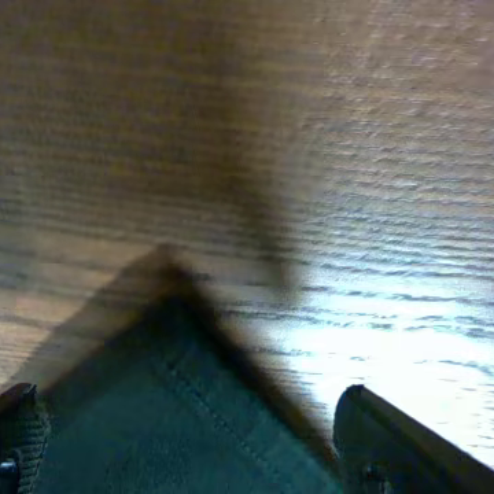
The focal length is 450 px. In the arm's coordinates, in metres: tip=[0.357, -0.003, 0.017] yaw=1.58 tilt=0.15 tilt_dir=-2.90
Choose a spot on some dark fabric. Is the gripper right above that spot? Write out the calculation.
Dark fabric: at (166, 427)
Going straight down, the gripper lands at: (191, 352)
Gap right in the image ≈ -0.007 m
Gap up in the image ≈ -0.023 m
Image right, in the arm's axes = (cos(yaw), sin(yaw)) = (cos(1.58), sin(1.58)) = (-0.009, 1.000)
Image up, in the arm's axes = (-sin(yaw), cos(yaw)) = (-1.000, -0.009)
Move = gap right · image right + gap up · image up = -0.007 · (-0.009, 1.000) + (-0.023) · (-1.000, -0.009) = (0.023, -0.007) m
Goal = tip + move = (0.357, -0.003) + (0.023, -0.007) = (0.380, -0.010) m
Distance to move = √(0.023² + (-0.007)²) = 0.024 m
Lined up (within 0.02 m)? 0.024 ≥ 0.02, so no
